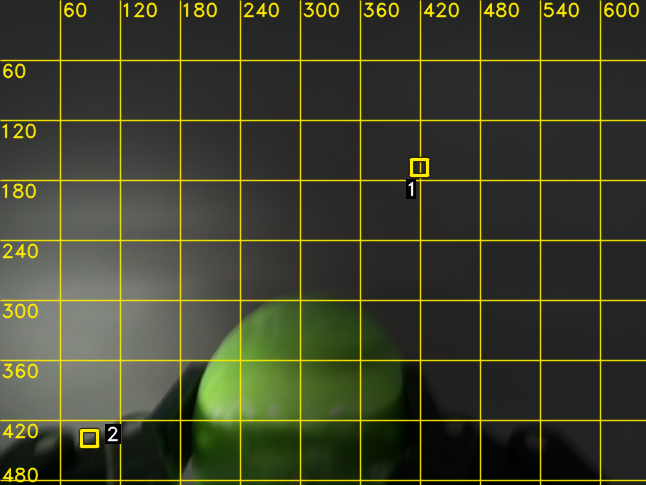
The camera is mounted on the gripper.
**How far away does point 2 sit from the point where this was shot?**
Roughly 10.9 in

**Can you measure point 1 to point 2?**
Roughly 11.1 in

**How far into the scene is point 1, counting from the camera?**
Roughly 9.6 in

